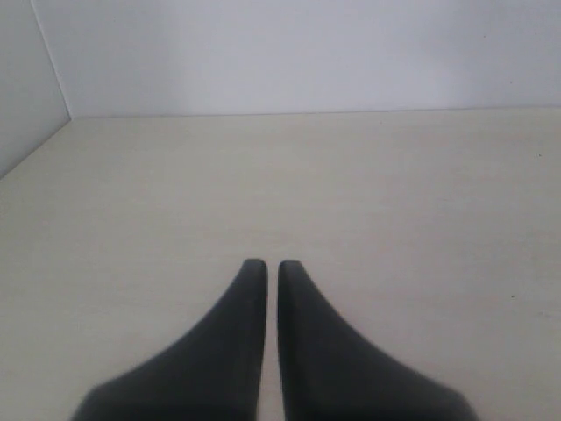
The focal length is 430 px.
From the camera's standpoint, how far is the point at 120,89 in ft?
2.206

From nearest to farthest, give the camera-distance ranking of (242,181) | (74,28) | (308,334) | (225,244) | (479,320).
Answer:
(308,334), (479,320), (225,244), (242,181), (74,28)

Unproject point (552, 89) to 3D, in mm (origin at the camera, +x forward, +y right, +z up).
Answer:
(585, 368, 135)

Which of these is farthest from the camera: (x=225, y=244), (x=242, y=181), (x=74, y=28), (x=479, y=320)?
(x=74, y=28)

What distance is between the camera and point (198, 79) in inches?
25.40

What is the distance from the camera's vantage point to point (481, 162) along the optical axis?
0.498m

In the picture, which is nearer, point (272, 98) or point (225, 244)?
point (225, 244)

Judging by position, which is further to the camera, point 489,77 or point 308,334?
point 489,77

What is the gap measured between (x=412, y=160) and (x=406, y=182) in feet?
0.172

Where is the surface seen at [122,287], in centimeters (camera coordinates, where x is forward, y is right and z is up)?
(38.4, -13.8, -8.5)

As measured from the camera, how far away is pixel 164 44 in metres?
0.621

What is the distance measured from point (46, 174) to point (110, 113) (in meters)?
0.165

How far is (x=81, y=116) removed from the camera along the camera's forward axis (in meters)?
0.714

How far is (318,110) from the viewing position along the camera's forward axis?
2.128ft

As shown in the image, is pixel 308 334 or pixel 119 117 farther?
pixel 119 117

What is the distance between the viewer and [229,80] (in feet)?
2.098

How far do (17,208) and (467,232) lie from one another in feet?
1.622

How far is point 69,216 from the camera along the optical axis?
0.488 meters

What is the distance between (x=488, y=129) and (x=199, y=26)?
1.347 feet

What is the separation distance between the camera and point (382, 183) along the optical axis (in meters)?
0.483

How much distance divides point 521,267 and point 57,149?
0.611m

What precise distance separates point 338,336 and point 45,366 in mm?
323

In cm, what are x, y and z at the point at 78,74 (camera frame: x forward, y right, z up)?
(66.7, -30.7, 17.8)
